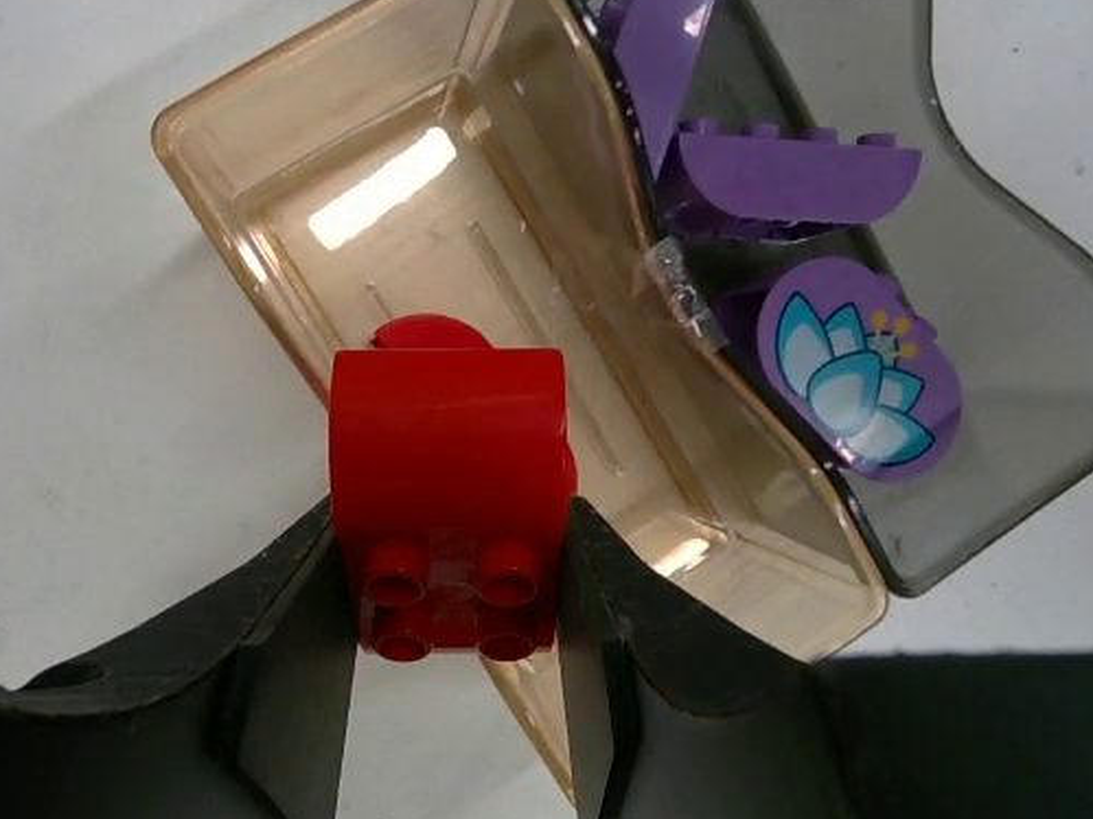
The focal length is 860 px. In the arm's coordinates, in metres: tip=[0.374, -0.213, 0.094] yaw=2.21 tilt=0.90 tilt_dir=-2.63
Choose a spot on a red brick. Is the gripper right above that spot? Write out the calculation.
Red brick: pixel (452, 441)
Spot straight below the gripper: (454, 512)
Error right in the picture ~ -0.004 m
Error up in the picture ~ 0.013 m
Picture right, in the arm's axes = (cos(yaw), sin(yaw)) = (cos(2.21), sin(2.21)) = (-0.597, 0.803)
Picture up, in the arm's axes = (-sin(yaw), cos(yaw)) = (-0.803, -0.597)
Move = error right * picture right + error up * picture up = -0.004 * (-0.597, 0.803) + 0.013 * (-0.803, -0.597) = (-0.008, -0.011) m
New position = tip + move = (0.374, -0.213) + (-0.008, -0.011) = (0.366, -0.224) m
Distance to move = sqrt((-0.008)**2 + (-0.011)**2) = 0.014 m
Lined up (within 0.02 m)? 0.014 < 0.02, so yes
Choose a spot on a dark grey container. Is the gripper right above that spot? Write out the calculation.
Dark grey container: pixel (1041, 298)
Spot straight below the gripper: (454, 512)
Error right in the picture ~ 0.142 m
Error up in the picture ~ 0.042 m
Picture right, in the arm's axes = (cos(yaw), sin(yaw)) = (cos(2.21), sin(2.21)) = (-0.597, 0.803)
Picture up, in the arm's axes = (-sin(yaw), cos(yaw)) = (-0.803, -0.597)
Move = error right * picture right + error up * picture up = 0.142 * (-0.597, 0.803) + 0.042 * (-0.803, -0.597) = (-0.118, 0.089) m
New position = tip + move = (0.374, -0.213) + (-0.118, 0.089) = (0.256, -0.124) m
Distance to move = sqrt((-0.118)**2 + 0.089**2) = 0.148 m
Lined up (within 0.02 m)? 0.148 >= 0.02, so no
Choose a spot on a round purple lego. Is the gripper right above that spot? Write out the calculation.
Round purple lego: pixel (848, 368)
Spot straight below the gripper: (454, 512)
Error right in the picture ~ 0.102 m
Error up in the picture ~ 0.026 m
Picture right, in the arm's axes = (cos(yaw), sin(yaw)) = (cos(2.21), sin(2.21)) = (-0.597, 0.803)
Picture up, in the arm's axes = (-sin(yaw), cos(yaw)) = (-0.803, -0.597)
Move = error right * picture right + error up * picture up = 0.102 * (-0.597, 0.803) + 0.026 * (-0.803, -0.597) = (-0.082, 0.066) m
New position = tip + move = (0.374, -0.213) + (-0.082, 0.066) = (0.292, -0.147) m
Distance to move = sqrt((-0.082)**2 + 0.066**2) = 0.105 m
Lined up (within 0.02 m)? 0.105 >= 0.02, so no
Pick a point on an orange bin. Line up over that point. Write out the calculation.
Orange bin: pixel (439, 167)
Spot straight below the gripper: (454, 512)
Error right in the picture ~ 0.005 m
Error up in the picture ~ 0.081 m
Picture right, in the arm's axes = (cos(yaw), sin(yaw)) = (cos(2.21), sin(2.21)) = (-0.597, 0.803)
Picture up, in the arm's axes = (-sin(yaw), cos(yaw)) = (-0.803, -0.597)
Move = error right * picture right + error up * picture up = 0.005 * (-0.597, 0.803) + 0.081 * (-0.803, -0.597) = (-0.068, -0.044) m
New position = tip + move = (0.374, -0.213) + (-0.068, -0.044) = (0.306, -0.257) m
Distance to move = sqrt((-0.068)**2 + (-0.044)**2) = 0.081 m
Already lined up (within 0.02 m)? 0.081 >= 0.02, so no
